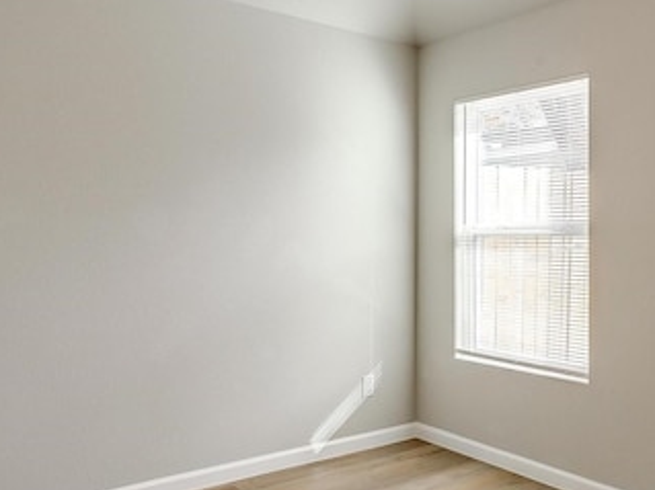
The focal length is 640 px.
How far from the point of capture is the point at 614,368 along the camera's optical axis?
2890 mm

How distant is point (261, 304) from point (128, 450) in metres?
0.94

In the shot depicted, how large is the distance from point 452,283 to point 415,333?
46 centimetres

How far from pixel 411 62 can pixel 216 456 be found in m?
2.59

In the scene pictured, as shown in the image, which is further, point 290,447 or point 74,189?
point 290,447

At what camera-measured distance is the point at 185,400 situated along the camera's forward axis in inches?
126

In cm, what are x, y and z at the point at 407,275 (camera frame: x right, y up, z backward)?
(52, -20, -403)

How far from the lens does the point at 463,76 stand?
3712 millimetres

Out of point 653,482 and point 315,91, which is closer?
point 653,482

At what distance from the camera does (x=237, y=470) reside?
335 cm

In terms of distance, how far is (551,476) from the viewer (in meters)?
3.15

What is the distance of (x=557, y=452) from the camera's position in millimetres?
3149

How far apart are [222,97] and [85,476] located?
190 cm

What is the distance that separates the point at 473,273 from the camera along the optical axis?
3.74 meters

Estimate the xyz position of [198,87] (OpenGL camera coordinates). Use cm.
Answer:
(-63, 79, -322)

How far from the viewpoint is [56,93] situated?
9.39 feet

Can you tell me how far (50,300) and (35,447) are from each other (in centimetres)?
63

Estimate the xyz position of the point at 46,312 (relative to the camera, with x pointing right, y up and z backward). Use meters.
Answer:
(-1.20, -0.29, -2.86)

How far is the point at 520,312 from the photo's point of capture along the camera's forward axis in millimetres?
3448

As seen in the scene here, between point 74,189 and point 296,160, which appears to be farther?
point 296,160

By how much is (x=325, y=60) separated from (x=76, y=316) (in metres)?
1.89
